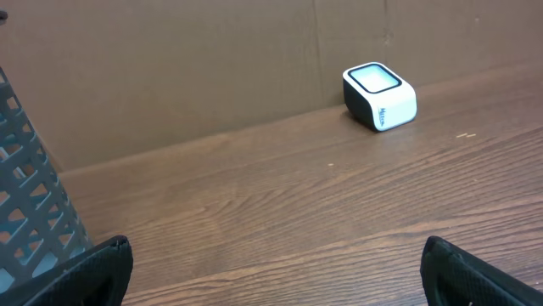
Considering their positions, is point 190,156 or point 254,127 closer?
point 190,156

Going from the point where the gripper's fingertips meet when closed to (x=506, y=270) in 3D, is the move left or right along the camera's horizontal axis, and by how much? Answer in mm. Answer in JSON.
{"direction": "right", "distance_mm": 205}

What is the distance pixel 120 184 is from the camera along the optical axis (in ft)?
1.697

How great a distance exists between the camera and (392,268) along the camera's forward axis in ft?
0.860

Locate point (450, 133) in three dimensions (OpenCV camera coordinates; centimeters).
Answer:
(28.6, -3.4, 43.9)

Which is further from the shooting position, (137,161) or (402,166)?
(137,161)

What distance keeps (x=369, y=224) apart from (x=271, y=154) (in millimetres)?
230

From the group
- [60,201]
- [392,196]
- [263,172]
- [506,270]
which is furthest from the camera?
[263,172]

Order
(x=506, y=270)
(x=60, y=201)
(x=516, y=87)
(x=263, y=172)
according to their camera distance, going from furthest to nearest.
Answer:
1. (x=516, y=87)
2. (x=263, y=172)
3. (x=60, y=201)
4. (x=506, y=270)

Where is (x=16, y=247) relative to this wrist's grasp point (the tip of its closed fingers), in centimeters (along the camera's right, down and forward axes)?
(-18.7, 3.5, 10.5)

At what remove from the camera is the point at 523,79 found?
55.2cm

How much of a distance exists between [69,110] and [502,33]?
37.62 inches

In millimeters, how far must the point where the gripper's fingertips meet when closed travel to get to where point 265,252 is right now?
228

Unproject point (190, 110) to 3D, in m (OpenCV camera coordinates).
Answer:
(-0.184, -0.095, 0.612)

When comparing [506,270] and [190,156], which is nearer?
[506,270]

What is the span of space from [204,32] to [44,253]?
45.3cm

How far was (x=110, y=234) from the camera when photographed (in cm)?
39.3

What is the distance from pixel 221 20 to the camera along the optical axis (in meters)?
0.533

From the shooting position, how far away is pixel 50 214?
0.252 m

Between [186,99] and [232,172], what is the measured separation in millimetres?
232

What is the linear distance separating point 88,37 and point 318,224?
55.0 cm

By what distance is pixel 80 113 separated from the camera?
0.594m

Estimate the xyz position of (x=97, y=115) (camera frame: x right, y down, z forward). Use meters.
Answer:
(-0.386, -0.085, 0.599)

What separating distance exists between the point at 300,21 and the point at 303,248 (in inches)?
17.33

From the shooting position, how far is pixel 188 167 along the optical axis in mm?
519

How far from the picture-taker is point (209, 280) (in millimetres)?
293

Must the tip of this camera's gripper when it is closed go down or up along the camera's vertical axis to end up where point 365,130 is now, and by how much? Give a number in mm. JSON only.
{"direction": "up", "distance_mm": 76}
